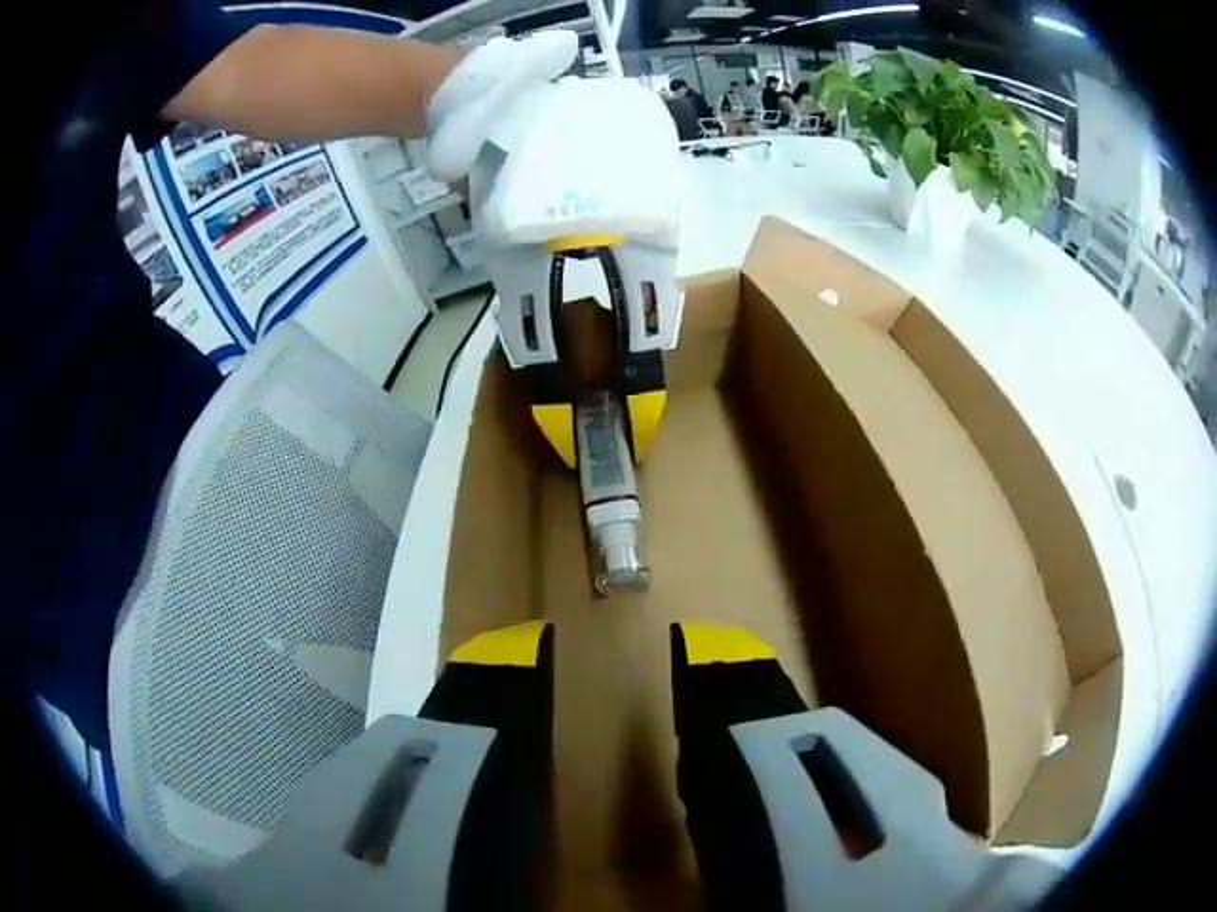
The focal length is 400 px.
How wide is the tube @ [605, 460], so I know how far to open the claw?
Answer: It's about 2.8 centimeters across.
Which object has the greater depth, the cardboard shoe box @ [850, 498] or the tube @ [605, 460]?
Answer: My answer is the tube.
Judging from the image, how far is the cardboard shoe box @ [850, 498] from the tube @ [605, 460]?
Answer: Around 12.3 centimeters.
